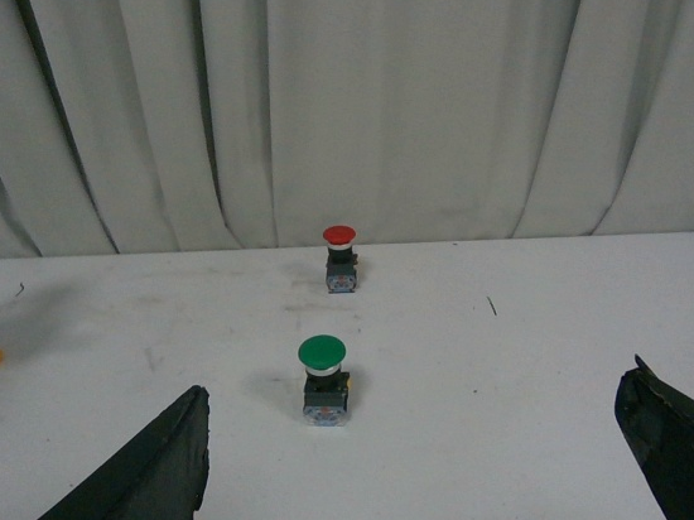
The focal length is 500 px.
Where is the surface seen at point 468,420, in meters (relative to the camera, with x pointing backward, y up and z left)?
(-0.427, -0.139, -0.105)

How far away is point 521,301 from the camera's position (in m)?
0.583

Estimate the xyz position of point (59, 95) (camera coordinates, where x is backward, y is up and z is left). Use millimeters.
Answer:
(-572, 186, 324)

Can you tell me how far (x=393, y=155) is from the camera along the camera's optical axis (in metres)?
0.630

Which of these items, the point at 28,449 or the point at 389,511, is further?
the point at 28,449

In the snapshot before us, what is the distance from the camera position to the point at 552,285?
1.992 feet

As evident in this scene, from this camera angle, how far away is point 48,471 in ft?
1.308

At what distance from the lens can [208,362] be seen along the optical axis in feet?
1.664

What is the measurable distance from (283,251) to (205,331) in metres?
0.187

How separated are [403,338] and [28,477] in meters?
0.352

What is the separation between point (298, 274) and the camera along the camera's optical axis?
0.651 m

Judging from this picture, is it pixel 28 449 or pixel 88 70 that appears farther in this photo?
pixel 88 70

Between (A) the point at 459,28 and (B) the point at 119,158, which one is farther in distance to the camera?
(B) the point at 119,158

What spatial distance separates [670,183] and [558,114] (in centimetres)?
19.8

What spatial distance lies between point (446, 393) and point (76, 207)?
0.528 meters

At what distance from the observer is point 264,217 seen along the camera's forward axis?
2.224 feet

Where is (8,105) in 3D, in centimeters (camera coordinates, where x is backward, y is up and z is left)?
(-58.1, 17.7, 38.8)

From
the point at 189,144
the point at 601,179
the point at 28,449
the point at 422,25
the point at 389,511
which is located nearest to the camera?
the point at 389,511

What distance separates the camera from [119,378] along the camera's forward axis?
492 mm

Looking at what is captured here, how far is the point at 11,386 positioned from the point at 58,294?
0.167 meters

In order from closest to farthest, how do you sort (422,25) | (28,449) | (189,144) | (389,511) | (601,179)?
(389,511), (28,449), (422,25), (189,144), (601,179)

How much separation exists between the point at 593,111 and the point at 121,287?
61.9cm

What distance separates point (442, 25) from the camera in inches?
21.62
